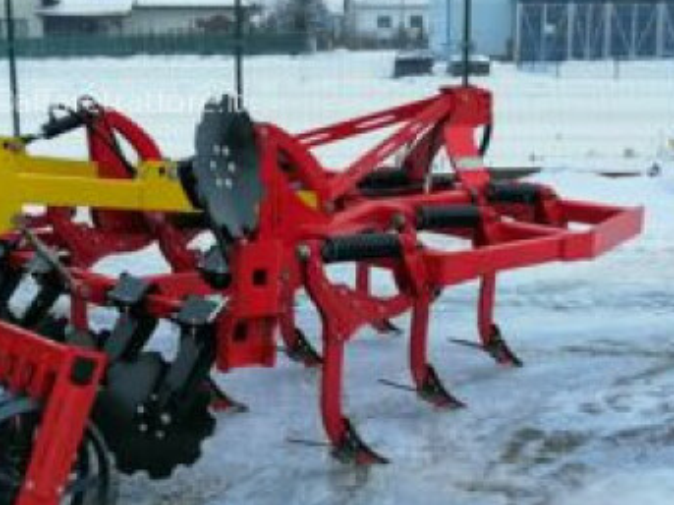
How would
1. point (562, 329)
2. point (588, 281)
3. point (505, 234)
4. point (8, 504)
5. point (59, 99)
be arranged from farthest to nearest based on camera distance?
point (59, 99) → point (588, 281) → point (562, 329) → point (505, 234) → point (8, 504)

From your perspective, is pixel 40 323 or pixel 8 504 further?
pixel 40 323

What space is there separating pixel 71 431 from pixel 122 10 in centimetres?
4974

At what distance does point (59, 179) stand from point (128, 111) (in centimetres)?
1662

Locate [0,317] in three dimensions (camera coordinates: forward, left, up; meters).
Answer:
(5.66, 1.52, -0.29)

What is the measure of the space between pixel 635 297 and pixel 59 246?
394cm

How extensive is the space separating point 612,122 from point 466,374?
587 inches

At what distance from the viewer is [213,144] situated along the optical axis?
484 cm

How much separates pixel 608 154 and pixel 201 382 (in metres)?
13.2

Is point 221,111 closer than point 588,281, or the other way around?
point 221,111

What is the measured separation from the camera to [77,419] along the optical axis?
12.4 ft

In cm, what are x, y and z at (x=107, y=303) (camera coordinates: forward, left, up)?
(474, 87, -19)

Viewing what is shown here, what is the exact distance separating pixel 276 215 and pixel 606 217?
2.47 metres

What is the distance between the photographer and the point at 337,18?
64.1m

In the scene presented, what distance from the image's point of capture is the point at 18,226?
16.4 ft

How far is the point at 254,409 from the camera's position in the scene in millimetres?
5993

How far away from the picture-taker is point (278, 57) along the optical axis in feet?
114

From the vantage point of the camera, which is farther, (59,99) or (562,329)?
(59,99)

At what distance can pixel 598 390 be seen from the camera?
6.36 m

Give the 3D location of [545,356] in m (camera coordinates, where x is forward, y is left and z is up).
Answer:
(7.00, -1.16, -0.58)

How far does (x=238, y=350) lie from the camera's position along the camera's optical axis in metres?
4.80

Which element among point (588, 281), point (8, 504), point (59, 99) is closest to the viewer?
point (8, 504)

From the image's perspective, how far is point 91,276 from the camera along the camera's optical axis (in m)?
5.15
